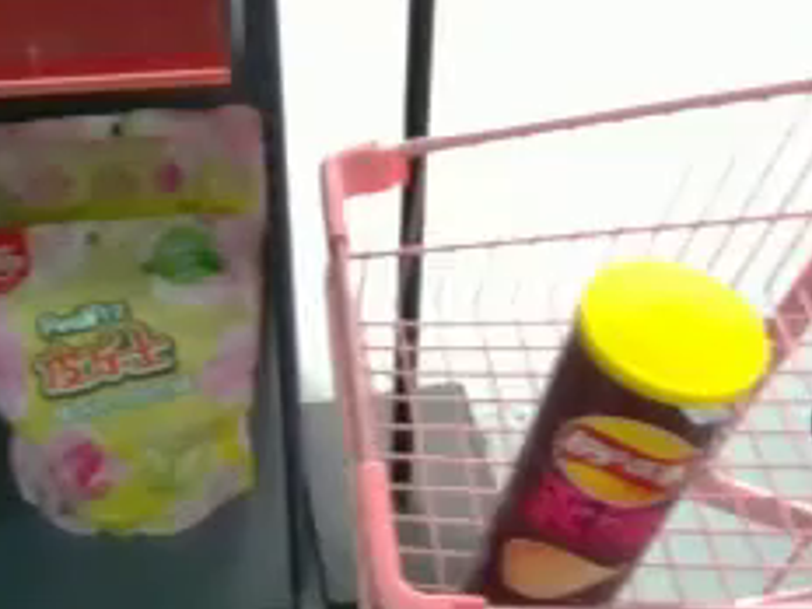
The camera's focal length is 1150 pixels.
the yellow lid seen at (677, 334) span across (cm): 6
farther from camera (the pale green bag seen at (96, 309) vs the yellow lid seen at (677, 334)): pale green bag
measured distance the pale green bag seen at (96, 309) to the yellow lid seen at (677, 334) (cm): 33
